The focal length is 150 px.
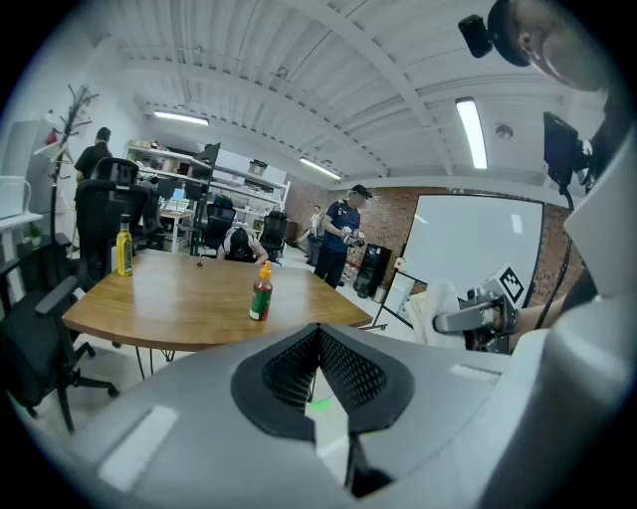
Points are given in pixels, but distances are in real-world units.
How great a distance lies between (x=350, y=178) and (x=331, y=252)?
144.84 inches

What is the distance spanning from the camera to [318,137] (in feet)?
9.216

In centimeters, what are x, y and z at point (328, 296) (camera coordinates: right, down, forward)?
(5.3, 21.7, 71.4)

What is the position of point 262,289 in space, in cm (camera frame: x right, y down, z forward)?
(-15.5, 10.4, 39.6)

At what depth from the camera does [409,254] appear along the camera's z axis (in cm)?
145.7

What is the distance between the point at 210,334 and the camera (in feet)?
0.950

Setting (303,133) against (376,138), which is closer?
(376,138)

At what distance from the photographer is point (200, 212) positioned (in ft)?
5.649

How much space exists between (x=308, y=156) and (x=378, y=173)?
6.520 ft

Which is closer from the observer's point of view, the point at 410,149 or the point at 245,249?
the point at 245,249

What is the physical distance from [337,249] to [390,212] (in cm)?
225.1

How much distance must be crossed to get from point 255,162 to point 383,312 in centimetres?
412.4

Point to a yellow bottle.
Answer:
[123, 247]

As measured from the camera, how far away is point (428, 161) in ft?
7.649

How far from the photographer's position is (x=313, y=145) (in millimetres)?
3195

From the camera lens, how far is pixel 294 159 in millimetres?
3952

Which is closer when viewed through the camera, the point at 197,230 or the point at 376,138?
the point at 197,230

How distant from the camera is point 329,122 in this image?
2216 mm
